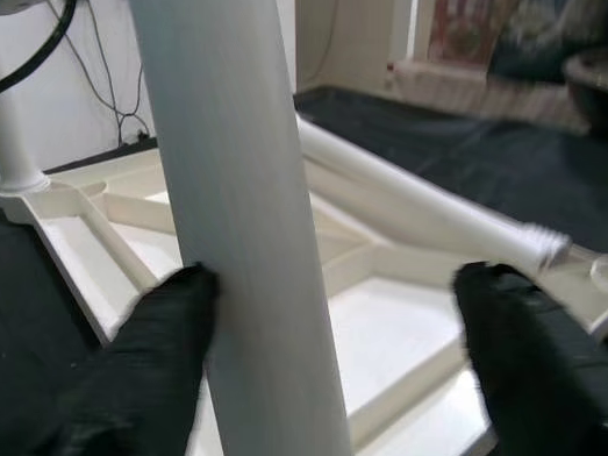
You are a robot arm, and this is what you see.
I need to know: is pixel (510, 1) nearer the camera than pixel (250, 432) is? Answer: no
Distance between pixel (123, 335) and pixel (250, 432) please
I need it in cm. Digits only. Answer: 4.9
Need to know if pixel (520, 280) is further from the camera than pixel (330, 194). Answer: no
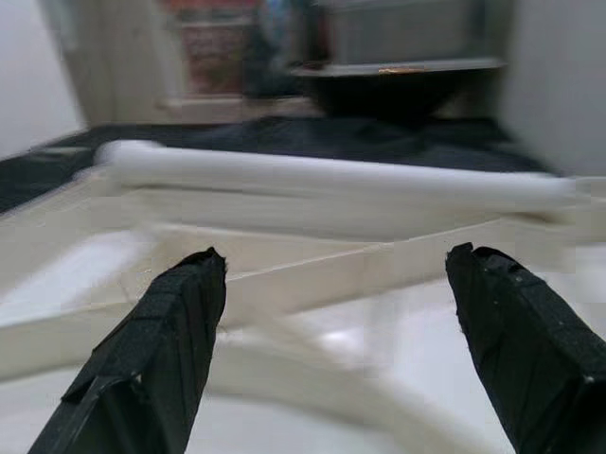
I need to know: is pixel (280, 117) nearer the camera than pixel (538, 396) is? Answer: no
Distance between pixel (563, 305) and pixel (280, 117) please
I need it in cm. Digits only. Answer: 82.5
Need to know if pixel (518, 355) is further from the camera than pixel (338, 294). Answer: no
